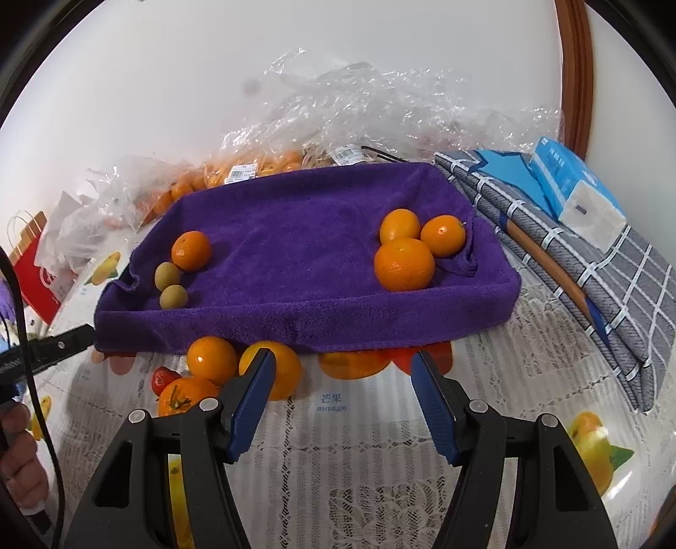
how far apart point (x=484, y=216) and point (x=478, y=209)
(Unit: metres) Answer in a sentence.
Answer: Measured in 3D, the distance from point (x=484, y=216) to point (x=478, y=209) is 0.008 m.
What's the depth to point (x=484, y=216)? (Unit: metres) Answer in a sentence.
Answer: The range from the camera to point (x=484, y=216) is 0.224 m.
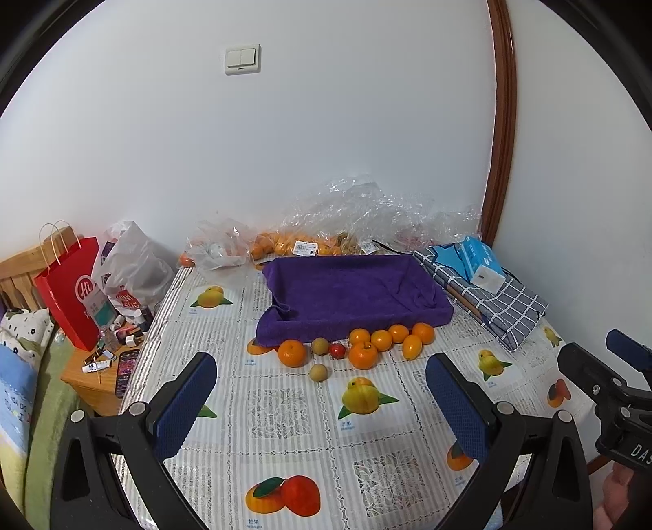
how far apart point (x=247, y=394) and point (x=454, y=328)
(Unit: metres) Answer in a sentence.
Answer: Measured in 3D, the distance from point (x=247, y=394) to point (x=454, y=328) is 0.384 m.
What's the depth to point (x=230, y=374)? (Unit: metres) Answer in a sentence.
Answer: The range from the camera to point (x=230, y=374) is 0.335 m.
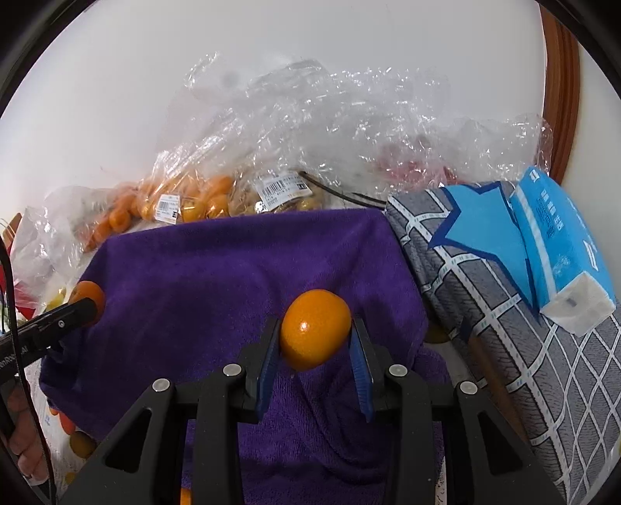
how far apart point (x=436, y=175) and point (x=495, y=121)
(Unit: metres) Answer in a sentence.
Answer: Measured in 3D, the distance from point (x=436, y=175) to point (x=495, y=121) is 0.215 m.
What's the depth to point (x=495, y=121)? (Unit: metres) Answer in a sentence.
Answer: The range from the camera to point (x=495, y=121) is 0.254 m.
